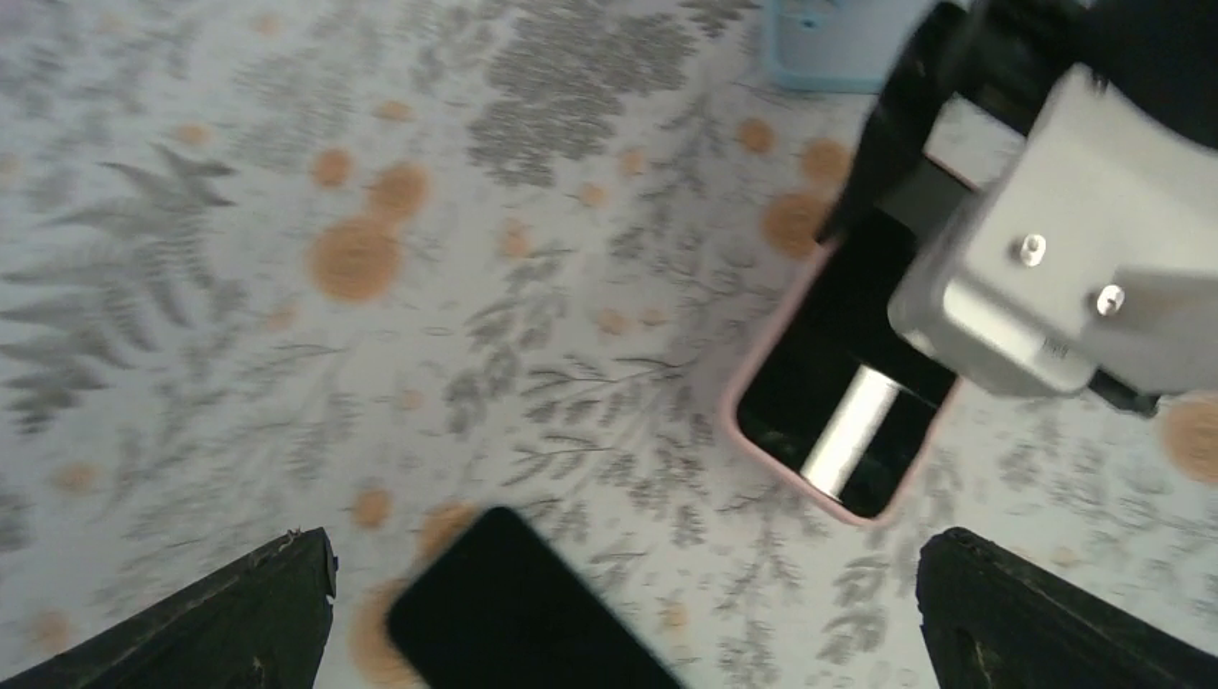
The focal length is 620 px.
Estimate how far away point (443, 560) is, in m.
0.252
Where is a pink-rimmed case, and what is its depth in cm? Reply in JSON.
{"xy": [789, 307], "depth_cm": 24.2}
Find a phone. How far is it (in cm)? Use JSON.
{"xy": [835, 398], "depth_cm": 23.3}
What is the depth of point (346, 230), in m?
0.308
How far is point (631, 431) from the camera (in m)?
0.277
